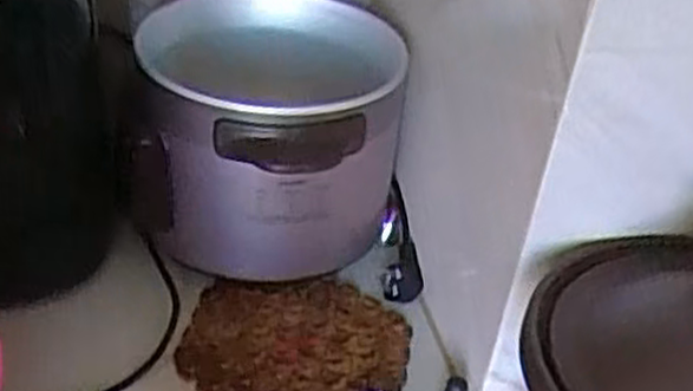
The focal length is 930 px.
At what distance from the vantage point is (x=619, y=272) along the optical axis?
25.09 inches

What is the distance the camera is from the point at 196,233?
85.8 centimetres

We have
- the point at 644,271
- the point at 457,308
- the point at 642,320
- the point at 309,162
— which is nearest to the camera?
the point at 642,320

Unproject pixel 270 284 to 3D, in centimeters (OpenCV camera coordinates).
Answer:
(-7.1, 8.3, 85.9)

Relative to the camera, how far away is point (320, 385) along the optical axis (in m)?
0.78

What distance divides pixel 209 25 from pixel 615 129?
0.45 m

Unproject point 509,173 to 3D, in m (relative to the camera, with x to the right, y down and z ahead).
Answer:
(0.139, -0.018, 0.811)

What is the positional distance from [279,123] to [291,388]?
22.0 centimetres

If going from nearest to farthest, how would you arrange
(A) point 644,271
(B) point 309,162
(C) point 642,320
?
(C) point 642,320 < (A) point 644,271 < (B) point 309,162

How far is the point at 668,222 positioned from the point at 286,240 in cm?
32.4

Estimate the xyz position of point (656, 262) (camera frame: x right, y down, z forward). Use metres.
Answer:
(0.210, 0.047, 0.646)

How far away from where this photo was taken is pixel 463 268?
84.8cm

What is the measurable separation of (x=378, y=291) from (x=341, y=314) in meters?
0.04

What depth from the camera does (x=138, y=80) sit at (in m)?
0.81

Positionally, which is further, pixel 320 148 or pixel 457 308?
pixel 457 308

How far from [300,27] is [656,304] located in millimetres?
496

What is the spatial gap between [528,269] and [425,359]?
18.0 centimetres

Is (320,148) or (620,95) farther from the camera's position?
(320,148)

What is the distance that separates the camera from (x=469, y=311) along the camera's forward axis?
2.771 ft

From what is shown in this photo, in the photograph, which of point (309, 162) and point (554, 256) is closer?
point (554, 256)

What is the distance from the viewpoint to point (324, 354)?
80.8 centimetres

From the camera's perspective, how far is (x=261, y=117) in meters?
0.73

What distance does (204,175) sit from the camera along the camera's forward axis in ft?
2.61
